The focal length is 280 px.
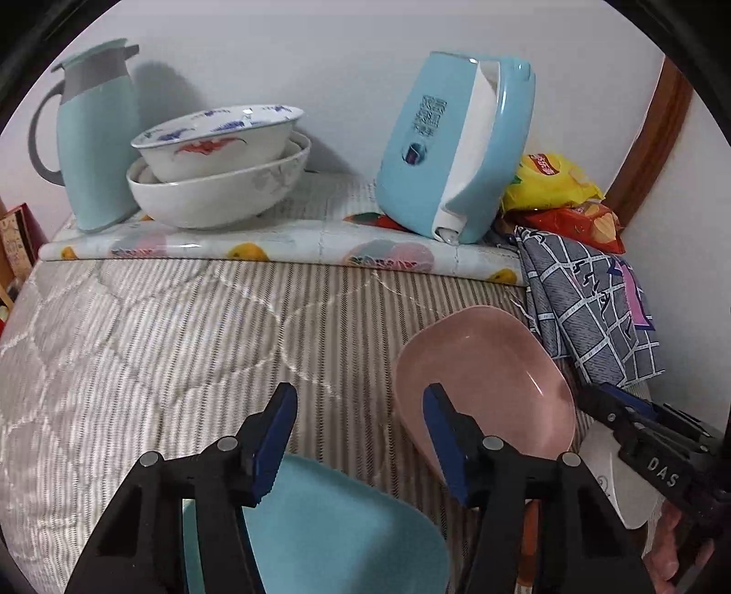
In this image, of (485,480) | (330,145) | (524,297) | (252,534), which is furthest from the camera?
(330,145)

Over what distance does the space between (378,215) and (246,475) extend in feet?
0.96

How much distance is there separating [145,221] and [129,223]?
26mm

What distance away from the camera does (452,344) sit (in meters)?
0.21

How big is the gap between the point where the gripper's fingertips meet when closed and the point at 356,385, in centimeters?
5.9

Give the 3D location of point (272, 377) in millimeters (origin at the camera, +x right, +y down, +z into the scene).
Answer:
(-60, 41, 181)

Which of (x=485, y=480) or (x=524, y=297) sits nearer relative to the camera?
(x=485, y=480)

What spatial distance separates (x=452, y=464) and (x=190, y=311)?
20.9cm

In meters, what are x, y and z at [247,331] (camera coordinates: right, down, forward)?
(-0.084, 0.010, 0.197)

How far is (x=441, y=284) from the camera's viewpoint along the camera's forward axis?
25.8 cm

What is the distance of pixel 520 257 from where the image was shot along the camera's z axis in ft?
0.83

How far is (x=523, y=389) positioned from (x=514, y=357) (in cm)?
2.9

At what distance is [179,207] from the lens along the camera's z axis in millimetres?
179

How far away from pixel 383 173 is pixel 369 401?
232mm

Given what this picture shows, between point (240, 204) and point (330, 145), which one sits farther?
point (330, 145)

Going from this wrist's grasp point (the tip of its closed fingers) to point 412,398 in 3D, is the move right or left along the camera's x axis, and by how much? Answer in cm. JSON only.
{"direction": "right", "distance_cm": 3.5}

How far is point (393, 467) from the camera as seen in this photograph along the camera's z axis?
16.0 cm

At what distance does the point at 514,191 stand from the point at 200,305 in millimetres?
362

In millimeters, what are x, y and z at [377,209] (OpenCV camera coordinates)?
(19, -126, 311)

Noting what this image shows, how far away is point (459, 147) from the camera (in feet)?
0.64

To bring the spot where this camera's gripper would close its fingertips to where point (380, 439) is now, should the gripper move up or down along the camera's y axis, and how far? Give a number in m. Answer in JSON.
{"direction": "down", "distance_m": 0.044}

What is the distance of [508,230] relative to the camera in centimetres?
30.3

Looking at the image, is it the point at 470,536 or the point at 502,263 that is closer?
the point at 470,536

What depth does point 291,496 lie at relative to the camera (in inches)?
5.09

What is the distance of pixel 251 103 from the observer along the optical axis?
10.26 inches

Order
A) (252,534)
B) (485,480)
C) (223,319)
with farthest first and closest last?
(223,319) > (252,534) > (485,480)

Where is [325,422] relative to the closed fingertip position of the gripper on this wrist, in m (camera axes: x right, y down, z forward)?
(-0.022, 0.032, 0.040)
